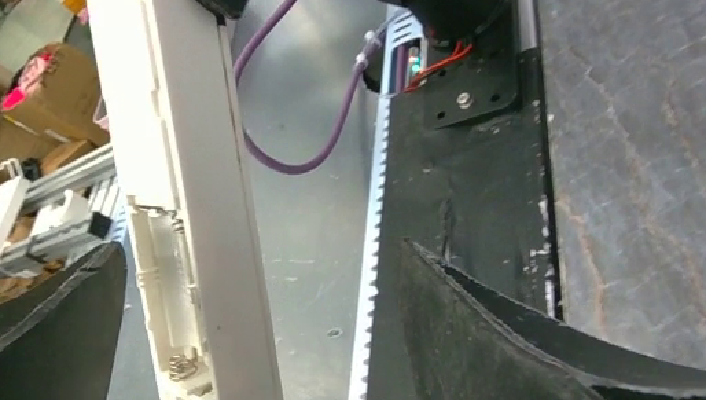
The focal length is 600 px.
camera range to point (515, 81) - 416mm
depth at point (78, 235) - 720mm
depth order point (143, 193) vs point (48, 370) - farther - Point (143, 193)
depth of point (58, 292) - 98mm
